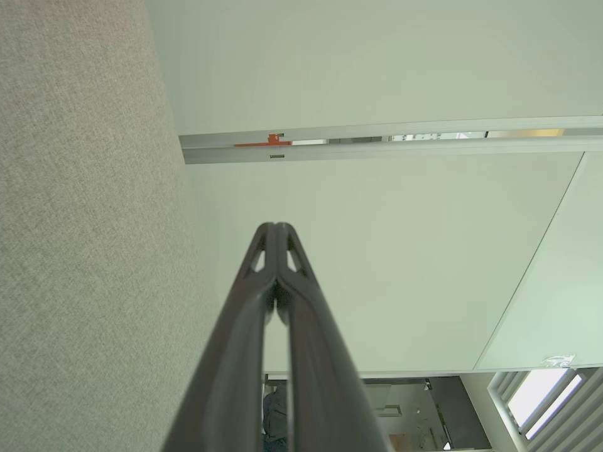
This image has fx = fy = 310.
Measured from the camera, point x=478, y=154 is 74.9 cm away.
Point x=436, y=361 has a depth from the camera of 122.1 cm.
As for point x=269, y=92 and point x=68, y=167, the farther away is point x=269, y=92.
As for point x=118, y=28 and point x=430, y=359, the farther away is point x=430, y=359.
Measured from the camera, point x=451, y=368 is 124.0 cm away.
